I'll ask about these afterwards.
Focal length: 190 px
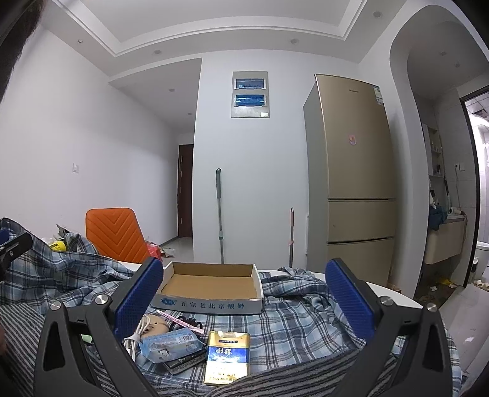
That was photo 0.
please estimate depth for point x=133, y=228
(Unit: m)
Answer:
about 1.008 meters
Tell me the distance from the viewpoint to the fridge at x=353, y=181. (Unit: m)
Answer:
about 1.000 meters
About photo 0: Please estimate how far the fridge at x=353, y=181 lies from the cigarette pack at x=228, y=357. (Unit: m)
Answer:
about 1.094 meters
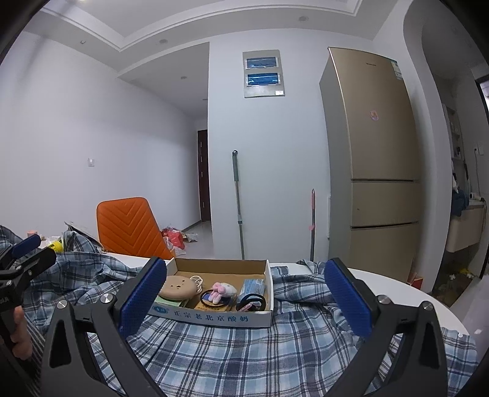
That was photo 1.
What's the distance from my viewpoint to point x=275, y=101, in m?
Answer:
about 1.325 meters
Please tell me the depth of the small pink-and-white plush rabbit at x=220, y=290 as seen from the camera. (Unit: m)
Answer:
about 0.308 meters
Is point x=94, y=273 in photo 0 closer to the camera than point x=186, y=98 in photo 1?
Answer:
yes
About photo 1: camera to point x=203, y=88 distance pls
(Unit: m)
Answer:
about 2.524 meters
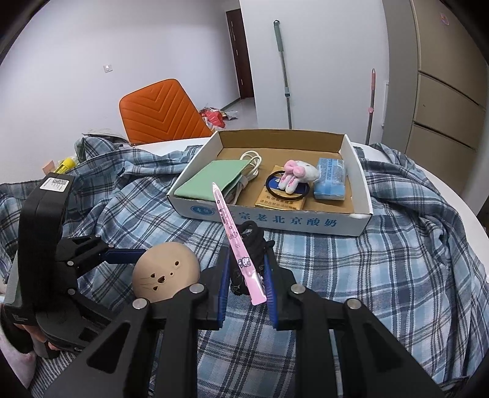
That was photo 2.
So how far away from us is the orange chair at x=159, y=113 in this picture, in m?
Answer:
about 0.780 meters
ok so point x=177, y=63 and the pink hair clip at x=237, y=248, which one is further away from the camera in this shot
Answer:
point x=177, y=63
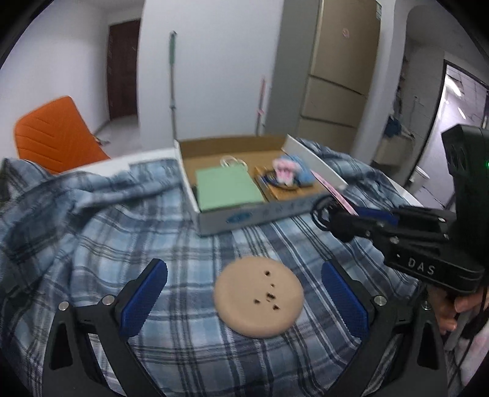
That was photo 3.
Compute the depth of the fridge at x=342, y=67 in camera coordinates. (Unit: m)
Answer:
about 0.741 meters
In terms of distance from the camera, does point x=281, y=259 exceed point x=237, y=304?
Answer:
yes
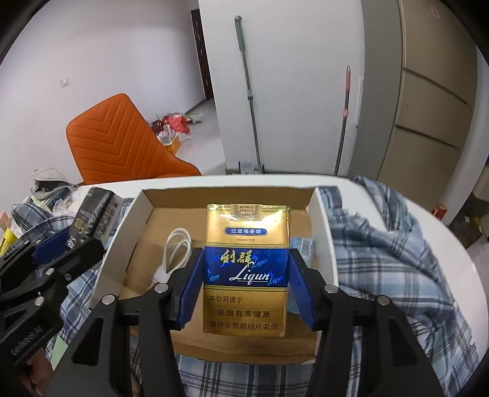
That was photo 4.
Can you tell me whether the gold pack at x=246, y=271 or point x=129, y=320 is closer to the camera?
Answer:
point x=129, y=320
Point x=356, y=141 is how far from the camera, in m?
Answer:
about 1.038 meters
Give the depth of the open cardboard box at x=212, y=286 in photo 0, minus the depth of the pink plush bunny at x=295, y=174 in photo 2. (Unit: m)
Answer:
0.238 meters
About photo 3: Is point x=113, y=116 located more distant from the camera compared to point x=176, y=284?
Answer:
yes
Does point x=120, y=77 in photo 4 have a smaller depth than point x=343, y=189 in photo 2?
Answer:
no
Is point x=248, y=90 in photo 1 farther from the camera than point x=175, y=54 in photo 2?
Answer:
no
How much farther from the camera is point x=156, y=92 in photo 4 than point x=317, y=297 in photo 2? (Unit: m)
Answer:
2.027 meters
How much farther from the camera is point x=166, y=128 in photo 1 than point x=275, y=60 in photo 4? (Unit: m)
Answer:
2.069 meters
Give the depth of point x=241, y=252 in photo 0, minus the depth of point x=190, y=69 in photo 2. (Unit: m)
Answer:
-0.600 meters
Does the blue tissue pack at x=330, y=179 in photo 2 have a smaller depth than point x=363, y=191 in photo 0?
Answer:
yes
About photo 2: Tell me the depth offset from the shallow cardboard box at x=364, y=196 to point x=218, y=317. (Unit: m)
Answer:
about -0.119 meters
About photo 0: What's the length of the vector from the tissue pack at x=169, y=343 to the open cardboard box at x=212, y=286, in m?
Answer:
about 0.274 meters
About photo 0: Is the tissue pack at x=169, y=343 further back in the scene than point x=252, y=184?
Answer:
no
